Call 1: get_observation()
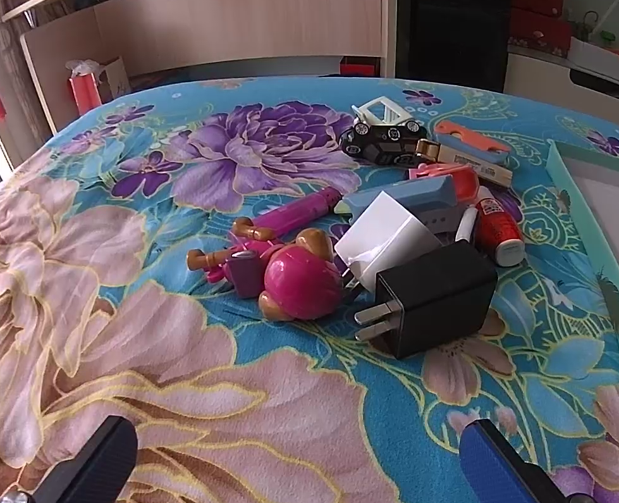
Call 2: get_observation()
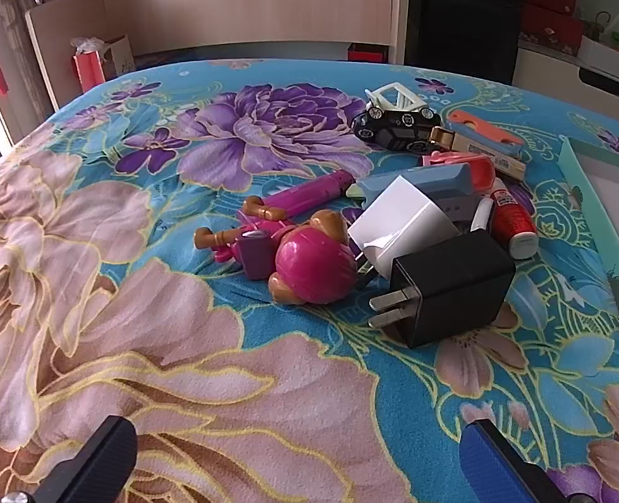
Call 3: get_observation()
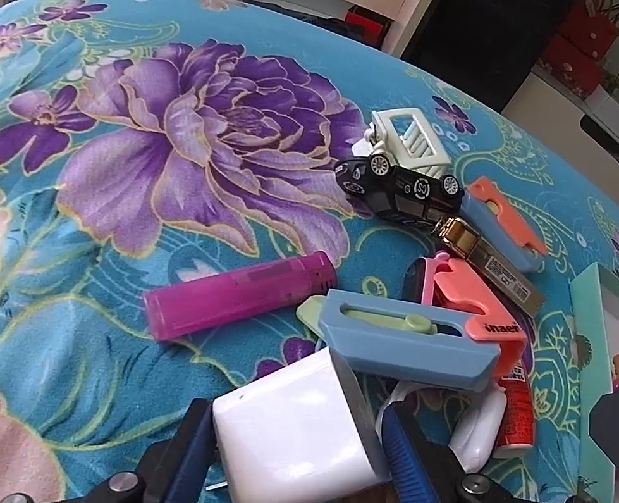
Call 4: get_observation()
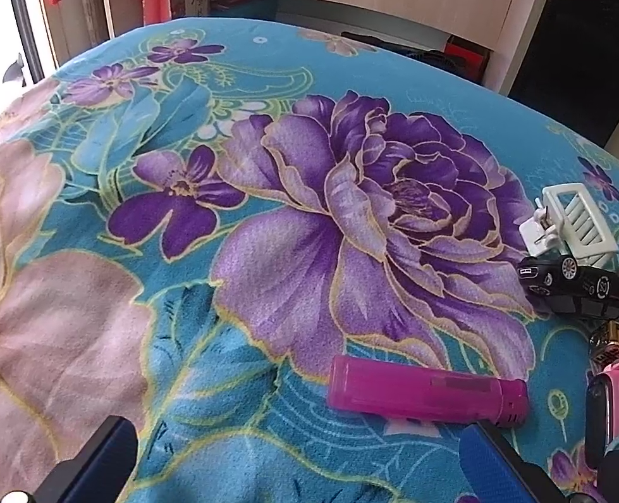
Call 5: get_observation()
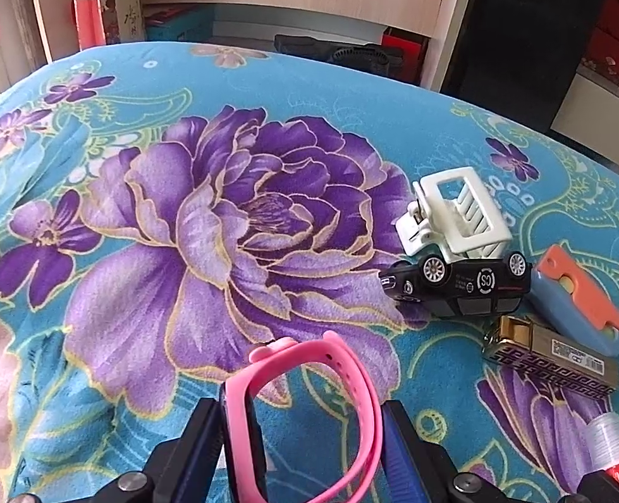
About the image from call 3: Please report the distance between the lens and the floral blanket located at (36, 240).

14.0cm

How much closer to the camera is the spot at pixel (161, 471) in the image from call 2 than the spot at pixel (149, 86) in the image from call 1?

131.4cm

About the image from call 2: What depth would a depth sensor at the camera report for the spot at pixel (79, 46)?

112.1cm

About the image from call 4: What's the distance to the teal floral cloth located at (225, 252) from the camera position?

16.7cm

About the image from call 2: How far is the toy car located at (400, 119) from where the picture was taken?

29.5cm

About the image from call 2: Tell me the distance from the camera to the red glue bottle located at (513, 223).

21.8cm

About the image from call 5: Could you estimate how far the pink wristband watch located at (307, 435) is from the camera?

13.2cm

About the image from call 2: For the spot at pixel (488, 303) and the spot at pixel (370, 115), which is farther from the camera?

The spot at pixel (370, 115)

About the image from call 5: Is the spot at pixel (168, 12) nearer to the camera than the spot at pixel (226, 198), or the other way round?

The spot at pixel (226, 198)

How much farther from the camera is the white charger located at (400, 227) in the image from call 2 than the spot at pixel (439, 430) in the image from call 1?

3.5cm

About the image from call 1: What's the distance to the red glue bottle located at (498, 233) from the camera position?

22.5cm

